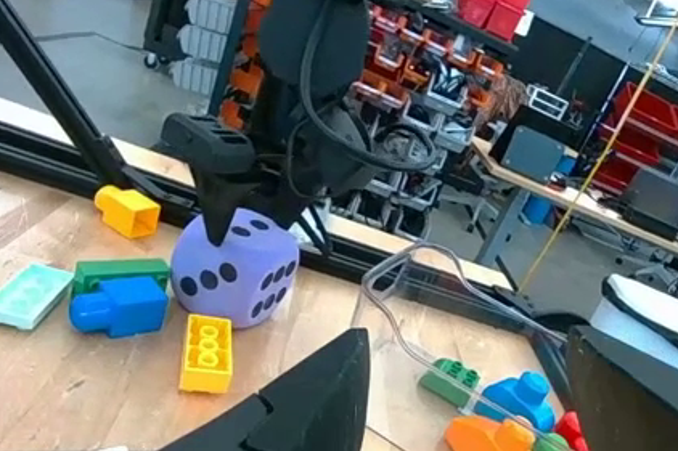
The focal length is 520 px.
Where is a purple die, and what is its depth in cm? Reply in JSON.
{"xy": [233, 276], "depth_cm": 41.4}
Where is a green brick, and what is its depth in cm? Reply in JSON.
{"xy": [98, 270], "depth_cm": 38.5}
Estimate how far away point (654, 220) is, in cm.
253.8
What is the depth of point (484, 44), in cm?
206.4
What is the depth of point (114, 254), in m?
0.47
